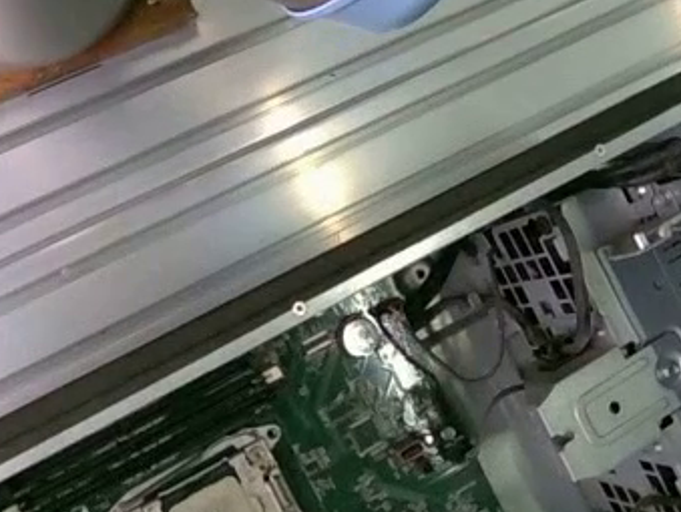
Please tell me the depth of the point at column 394, row 81 as seen from the camera. I need it in inches. Answer in a sentence.
Measured from the camera, the point at column 394, row 81 is 19.3 inches away.
Please give distance of the point at column 276, row 39 from the point at column 420, row 340. I need it in inches. Answer in a sentence.
A straight line from the point at column 276, row 39 to the point at column 420, row 340 would be 7.8 inches long.
What is the distance between the camera and the point at column 308, row 348, in inches? Answer in a sentence.
In this image, the depth of the point at column 308, row 348 is roughly 17.1 inches.
So how far away from us is the point at column 595, row 446 in this picture, in inches? Answer in a sentence.
The point at column 595, row 446 has a depth from the camera of 15.0 inches.
From the camera's point of view, is the point at column 55, row 31 or the point at column 338, row 171 farther away? Answer in a sentence.
Between the point at column 338, row 171 and the point at column 55, row 31, the object deeper in the scene is the point at column 338, row 171.
Give an estimate of the distance between the point at column 595, row 446 and the point at column 308, row 348. I need it in inches. Answer in a sentence.
The estimated distance from the point at column 308, row 348 to the point at column 595, row 446 is 6.0 inches.
